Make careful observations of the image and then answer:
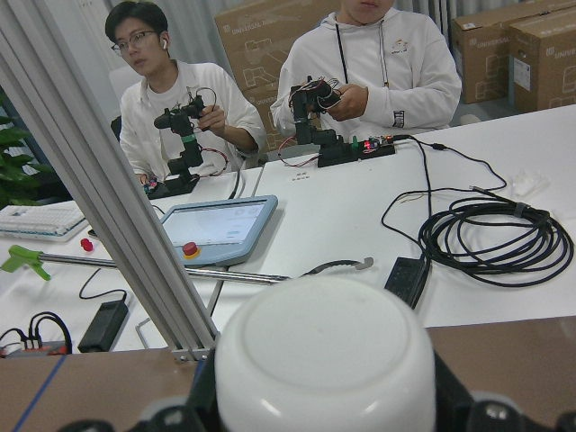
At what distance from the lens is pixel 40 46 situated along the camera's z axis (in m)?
0.340

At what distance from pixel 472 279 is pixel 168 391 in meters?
0.472

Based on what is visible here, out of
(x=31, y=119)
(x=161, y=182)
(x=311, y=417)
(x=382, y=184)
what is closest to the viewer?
(x=311, y=417)

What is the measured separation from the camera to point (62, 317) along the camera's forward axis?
2.789 ft

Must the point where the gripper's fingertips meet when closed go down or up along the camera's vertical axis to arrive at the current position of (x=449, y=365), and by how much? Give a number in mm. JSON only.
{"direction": "down", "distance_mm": 109}

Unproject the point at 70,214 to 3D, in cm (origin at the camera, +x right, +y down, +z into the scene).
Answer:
(-62.8, -0.4, 119.8)

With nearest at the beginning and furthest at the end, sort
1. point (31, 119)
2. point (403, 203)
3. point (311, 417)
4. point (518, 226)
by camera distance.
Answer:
point (311, 417), point (31, 119), point (518, 226), point (403, 203)

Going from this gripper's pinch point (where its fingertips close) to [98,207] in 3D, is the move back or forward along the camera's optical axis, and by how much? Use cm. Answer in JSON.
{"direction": "forward", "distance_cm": 26.3}

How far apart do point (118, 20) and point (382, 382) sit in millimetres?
1438

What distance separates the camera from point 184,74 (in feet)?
4.742

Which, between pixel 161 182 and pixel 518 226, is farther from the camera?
pixel 161 182

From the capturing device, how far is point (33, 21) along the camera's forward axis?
33.2cm

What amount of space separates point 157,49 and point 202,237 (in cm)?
76.7

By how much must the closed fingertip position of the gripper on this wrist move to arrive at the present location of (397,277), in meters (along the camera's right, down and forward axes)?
(0.157, 0.040, 0.500)

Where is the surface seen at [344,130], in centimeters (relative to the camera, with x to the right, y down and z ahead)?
(17.3, -27.4, 133.5)

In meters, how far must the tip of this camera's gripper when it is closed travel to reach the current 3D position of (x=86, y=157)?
0.326

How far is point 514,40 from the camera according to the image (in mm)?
2454

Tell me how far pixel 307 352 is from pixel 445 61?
4.501ft

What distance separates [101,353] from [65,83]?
1.395 feet

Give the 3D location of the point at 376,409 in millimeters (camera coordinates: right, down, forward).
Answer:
(19, 43, 93)

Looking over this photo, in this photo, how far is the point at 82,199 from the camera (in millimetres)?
420

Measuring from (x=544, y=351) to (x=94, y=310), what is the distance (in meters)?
0.773

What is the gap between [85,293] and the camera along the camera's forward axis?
892mm

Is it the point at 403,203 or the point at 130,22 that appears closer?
the point at 403,203

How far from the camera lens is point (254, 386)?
9.9 cm

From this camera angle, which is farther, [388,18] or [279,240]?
[388,18]

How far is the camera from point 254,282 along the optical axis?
744 millimetres
